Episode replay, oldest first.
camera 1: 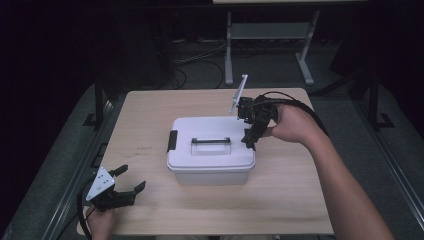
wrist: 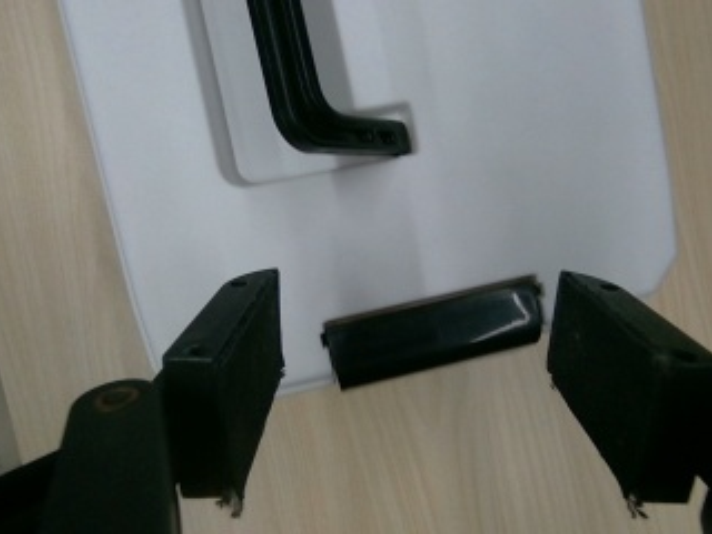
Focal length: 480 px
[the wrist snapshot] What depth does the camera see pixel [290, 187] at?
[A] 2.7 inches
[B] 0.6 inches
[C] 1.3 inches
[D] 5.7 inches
D
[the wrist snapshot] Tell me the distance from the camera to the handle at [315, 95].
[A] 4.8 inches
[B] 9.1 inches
A
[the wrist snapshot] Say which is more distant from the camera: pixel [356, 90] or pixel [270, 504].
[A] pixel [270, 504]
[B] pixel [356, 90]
A
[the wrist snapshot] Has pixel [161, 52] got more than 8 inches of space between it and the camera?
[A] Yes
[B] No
B
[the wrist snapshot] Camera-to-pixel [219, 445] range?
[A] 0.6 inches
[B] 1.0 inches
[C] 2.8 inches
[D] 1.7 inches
C
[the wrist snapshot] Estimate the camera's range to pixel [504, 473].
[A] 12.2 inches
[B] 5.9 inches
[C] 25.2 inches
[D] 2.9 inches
A
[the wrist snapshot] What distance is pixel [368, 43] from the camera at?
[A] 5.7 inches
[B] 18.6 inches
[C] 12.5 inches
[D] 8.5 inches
A
